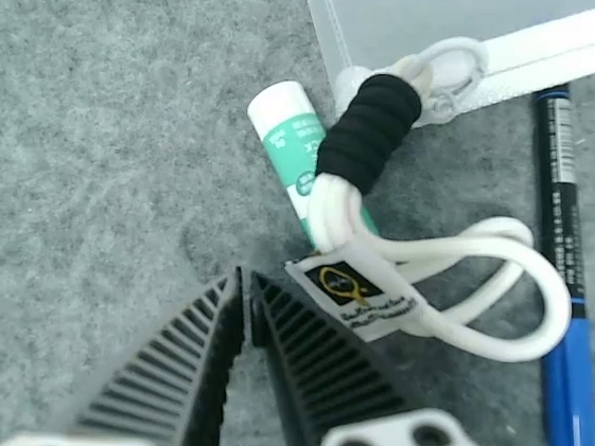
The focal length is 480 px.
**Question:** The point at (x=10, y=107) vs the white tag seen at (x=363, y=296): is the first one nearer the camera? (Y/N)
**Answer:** N

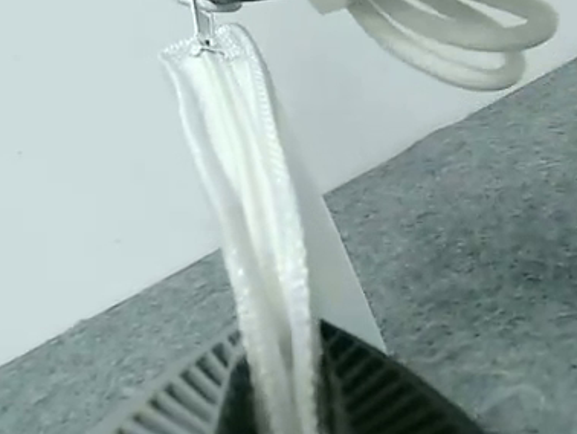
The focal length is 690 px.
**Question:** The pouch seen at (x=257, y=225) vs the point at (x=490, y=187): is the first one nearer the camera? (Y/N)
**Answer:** Y

